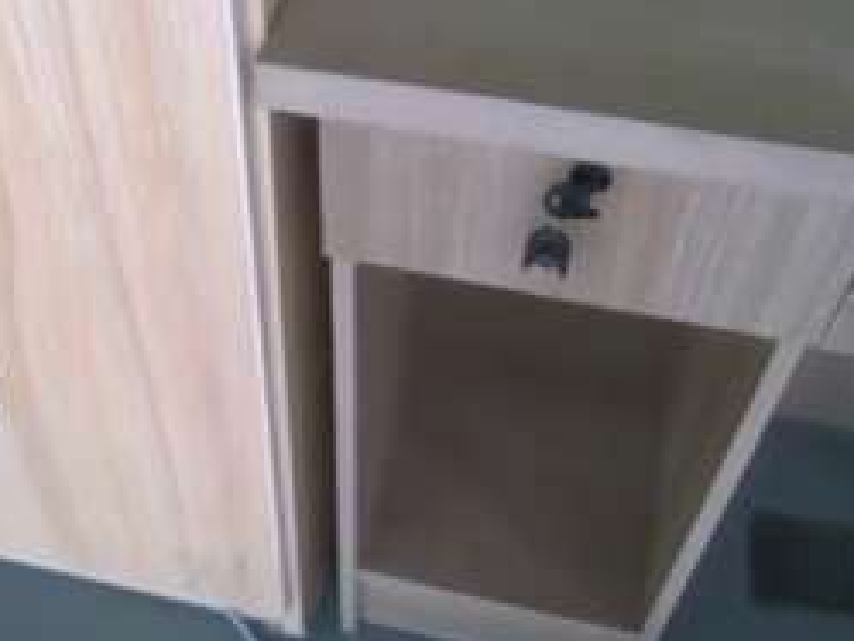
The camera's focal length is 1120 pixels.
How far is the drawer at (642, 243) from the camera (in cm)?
61.8
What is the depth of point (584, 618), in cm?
102.0
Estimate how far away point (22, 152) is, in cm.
65.9
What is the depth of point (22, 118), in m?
0.637
